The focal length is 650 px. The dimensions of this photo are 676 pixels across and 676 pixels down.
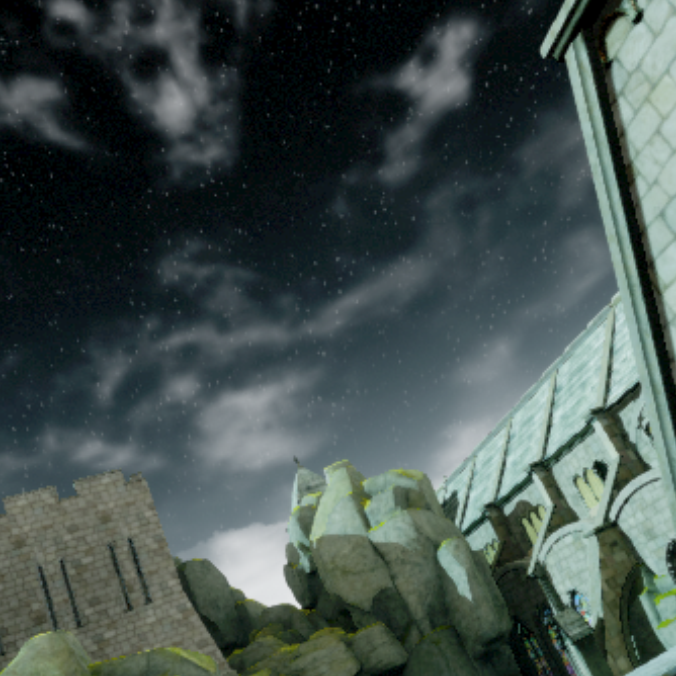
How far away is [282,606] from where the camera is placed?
116 ft

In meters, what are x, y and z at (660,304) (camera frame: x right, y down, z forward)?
(3.69, -0.34, 7.20)

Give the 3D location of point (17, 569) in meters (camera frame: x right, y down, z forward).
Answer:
(-15.06, 11.20, 30.81)

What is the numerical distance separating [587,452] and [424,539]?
961cm

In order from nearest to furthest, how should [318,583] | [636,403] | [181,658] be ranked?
[181,658]
[636,403]
[318,583]

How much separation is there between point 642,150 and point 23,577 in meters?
32.6

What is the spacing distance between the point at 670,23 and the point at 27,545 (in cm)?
3355

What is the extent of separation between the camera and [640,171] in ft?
23.9

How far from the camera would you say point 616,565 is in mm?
24956

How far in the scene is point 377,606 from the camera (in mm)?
32421

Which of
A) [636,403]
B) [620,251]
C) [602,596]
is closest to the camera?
[620,251]

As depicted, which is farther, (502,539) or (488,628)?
(502,539)

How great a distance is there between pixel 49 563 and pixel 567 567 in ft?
82.2

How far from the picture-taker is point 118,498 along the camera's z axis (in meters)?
34.0

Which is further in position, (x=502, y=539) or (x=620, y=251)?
(x=502, y=539)

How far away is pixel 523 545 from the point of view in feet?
123

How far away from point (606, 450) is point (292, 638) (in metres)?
19.0

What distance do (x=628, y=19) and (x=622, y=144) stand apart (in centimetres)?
121

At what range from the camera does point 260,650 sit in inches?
1205

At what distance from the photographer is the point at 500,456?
42082 mm

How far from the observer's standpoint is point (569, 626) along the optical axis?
22980 millimetres

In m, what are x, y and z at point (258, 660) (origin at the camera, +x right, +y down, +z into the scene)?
(-3.95, 16.11, 30.39)

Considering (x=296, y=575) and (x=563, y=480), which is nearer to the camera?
(x=563, y=480)
